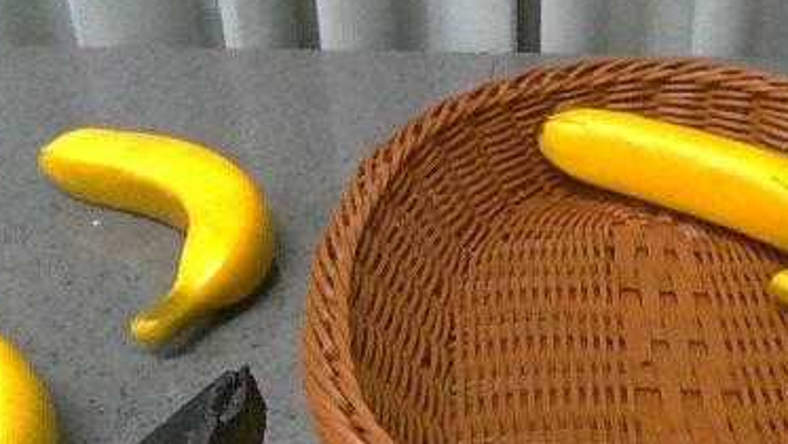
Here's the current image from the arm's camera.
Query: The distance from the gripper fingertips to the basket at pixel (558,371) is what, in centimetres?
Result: The distance separating the basket at pixel (558,371) from the fingertips is 22.8 cm.
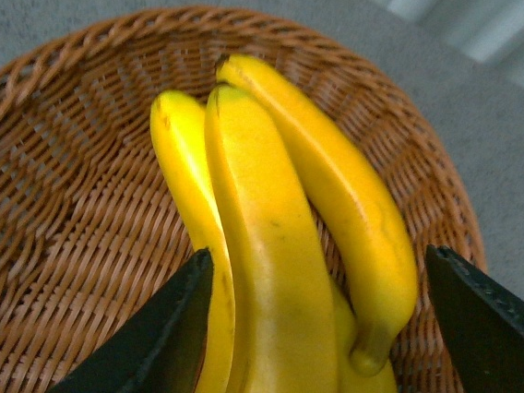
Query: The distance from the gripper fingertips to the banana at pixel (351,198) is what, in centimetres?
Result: The distance separating the banana at pixel (351,198) from the fingertips is 11.3 cm.
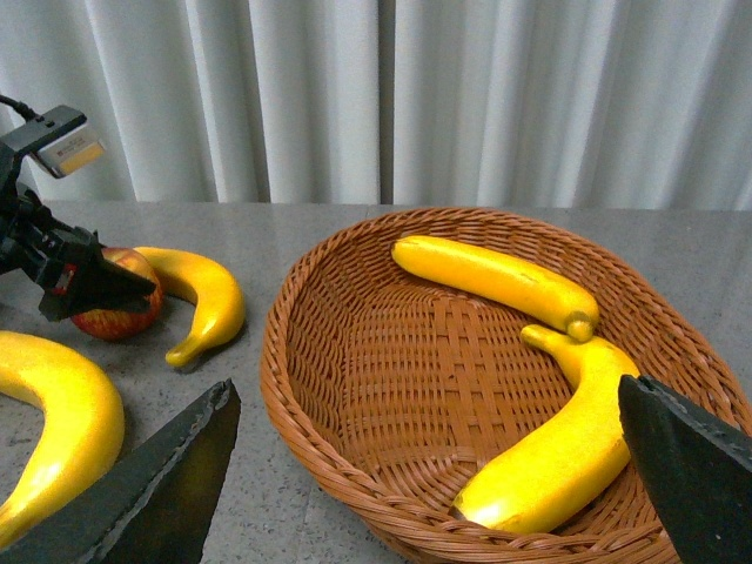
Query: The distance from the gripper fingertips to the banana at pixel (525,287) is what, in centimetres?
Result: The distance separating the banana at pixel (525,287) from the fingertips is 28.7 cm.
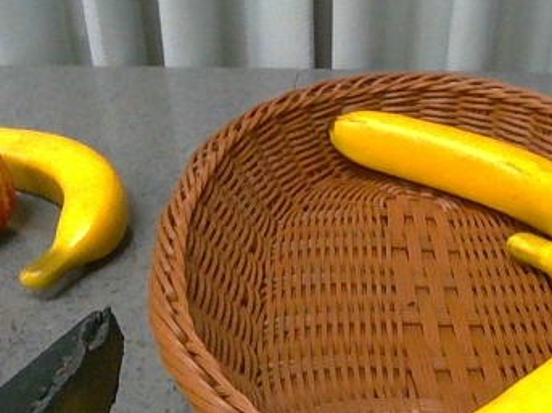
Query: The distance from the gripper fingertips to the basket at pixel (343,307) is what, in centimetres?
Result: The distance separating the basket at pixel (343,307) from the fingertips is 22.9 cm.
